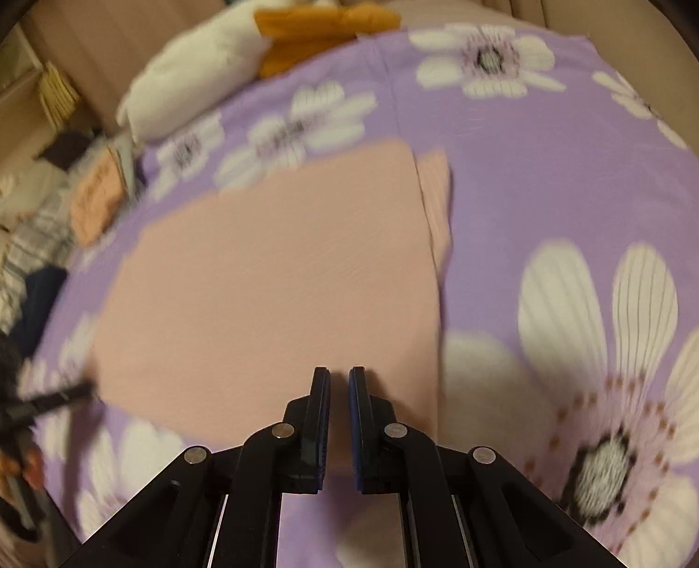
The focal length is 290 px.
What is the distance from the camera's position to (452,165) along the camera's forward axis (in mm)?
203

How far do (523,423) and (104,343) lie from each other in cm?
38.0

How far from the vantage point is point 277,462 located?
6.1 centimetres

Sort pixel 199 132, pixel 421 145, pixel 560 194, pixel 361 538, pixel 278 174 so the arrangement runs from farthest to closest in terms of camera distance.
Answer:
pixel 199 132, pixel 278 174, pixel 421 145, pixel 560 194, pixel 361 538

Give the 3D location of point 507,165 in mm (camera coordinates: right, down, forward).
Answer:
(122, -93, 185)

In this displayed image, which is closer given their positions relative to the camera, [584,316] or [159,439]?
[584,316]

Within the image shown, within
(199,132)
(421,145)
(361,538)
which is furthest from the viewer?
(199,132)

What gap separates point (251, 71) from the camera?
1.352 ft

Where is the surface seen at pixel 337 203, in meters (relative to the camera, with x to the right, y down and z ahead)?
(-0.009, -0.059, 0.205)

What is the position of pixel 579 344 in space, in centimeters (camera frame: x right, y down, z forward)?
(11.3, 2.7, 10.5)

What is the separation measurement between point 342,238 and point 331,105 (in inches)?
11.62

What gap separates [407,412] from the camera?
11.2 cm

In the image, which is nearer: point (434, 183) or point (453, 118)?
point (434, 183)

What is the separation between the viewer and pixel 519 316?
126mm

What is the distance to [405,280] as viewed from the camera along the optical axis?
0.151 meters

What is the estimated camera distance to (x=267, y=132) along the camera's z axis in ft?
1.270

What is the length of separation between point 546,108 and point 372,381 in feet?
1.076

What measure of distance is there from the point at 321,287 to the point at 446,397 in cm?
8.6

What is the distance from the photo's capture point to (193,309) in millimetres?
177

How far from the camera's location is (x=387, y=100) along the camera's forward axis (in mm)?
317

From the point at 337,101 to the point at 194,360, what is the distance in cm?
39.3

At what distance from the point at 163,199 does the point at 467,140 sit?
0.490 m
